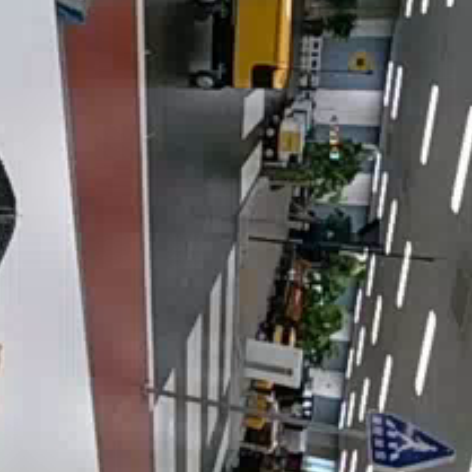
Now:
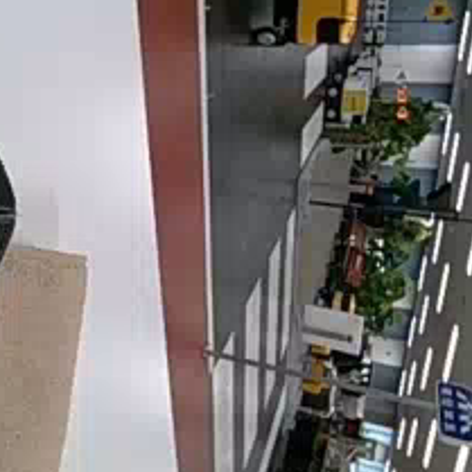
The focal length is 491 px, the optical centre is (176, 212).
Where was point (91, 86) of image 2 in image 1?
[12, 141]
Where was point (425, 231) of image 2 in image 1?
[359, 265]
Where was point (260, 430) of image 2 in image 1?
[204, 467]
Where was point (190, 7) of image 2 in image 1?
[130, 51]
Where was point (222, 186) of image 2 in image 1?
[162, 222]
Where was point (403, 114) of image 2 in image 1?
[335, 154]
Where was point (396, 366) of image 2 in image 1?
[336, 398]
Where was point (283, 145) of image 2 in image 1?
[222, 182]
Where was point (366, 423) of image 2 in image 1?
[309, 457]
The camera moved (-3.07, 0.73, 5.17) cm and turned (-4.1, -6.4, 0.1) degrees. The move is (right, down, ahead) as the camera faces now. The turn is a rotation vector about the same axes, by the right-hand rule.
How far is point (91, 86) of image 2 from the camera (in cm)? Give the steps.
Match in image 1: (12, 141)
Lens distortion: small
Corrected for the turn = (12, 141) rotated by (4.1, 6.4, -0.1) degrees = (69, 108)
Disparity in x = 69 − 91 = -22 px
Pixels from centre = 69 − 176 = -107 px
Depth = (focal length × move right − pixels from centre × move ahead) / disparity = (491 × (-3.07) − (-107) × 5.17) / (-22) = (-1507.37 − (-553.19)) / (-22) = -954.18 / (-22) = 43.4 cm
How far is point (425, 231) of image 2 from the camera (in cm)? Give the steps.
Match in image 1: (359, 265)
Lens distortion: small
Corrected for the turn = (359, 265) rotated by (4.1, 6.4, -0.1) degrees = (423, 231)
Disparity in x = 423 − 425 = -2 px, too small to triangulate
Depth ≈ 1095.3 cm
